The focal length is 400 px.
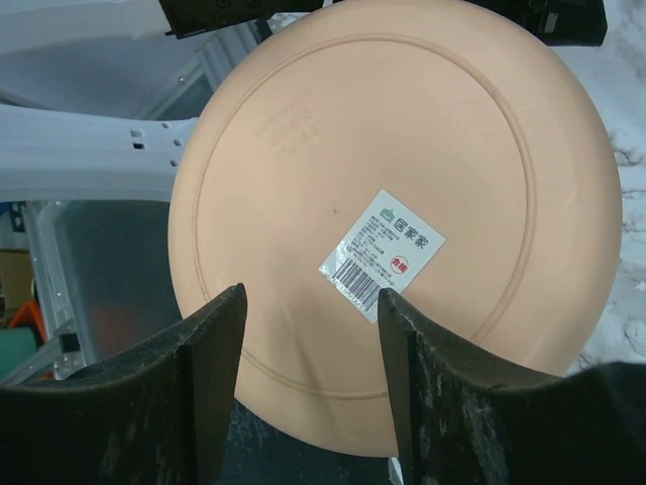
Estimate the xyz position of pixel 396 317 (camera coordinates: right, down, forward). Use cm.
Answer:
(1.9, 2.0, 11.0)

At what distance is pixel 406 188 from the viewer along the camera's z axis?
150 millimetres

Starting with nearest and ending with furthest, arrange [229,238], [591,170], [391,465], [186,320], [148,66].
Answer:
1. [186,320]
2. [591,170]
3. [229,238]
4. [391,465]
5. [148,66]

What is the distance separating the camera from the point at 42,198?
0.280 meters

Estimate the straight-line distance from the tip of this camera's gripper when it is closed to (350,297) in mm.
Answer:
15

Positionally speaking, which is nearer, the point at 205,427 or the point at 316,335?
the point at 205,427

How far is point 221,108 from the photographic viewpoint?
18.3 centimetres

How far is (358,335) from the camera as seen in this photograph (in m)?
0.143

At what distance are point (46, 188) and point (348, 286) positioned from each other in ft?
0.814

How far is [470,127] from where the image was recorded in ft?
0.484

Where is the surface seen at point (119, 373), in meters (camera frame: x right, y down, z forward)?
(-0.039, 0.024, 0.073)

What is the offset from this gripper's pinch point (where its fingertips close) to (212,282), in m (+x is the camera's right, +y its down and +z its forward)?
(-0.041, -0.004, 0.016)

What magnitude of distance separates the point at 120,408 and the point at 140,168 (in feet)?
0.916

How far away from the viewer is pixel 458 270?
0.141m

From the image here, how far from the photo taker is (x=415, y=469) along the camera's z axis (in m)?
0.088

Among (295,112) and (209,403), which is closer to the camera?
(209,403)

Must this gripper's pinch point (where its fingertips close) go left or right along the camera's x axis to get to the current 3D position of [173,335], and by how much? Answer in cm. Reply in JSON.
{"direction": "left", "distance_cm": 3.2}

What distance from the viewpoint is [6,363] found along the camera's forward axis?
60.50 inches

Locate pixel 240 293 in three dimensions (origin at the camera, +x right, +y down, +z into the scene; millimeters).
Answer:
(-30, 17, 141)

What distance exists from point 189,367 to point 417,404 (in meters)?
0.051

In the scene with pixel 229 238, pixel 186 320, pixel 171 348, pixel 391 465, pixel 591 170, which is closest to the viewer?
pixel 171 348

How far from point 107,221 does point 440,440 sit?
69.6 centimetres

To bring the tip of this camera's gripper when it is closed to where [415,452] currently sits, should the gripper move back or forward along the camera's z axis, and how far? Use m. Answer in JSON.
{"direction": "back", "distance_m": 0.062}

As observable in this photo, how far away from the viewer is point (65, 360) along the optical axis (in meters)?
0.659

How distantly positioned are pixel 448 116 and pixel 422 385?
0.352 feet

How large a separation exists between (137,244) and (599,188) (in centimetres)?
60.7

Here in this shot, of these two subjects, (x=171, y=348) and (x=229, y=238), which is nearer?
(x=171, y=348)
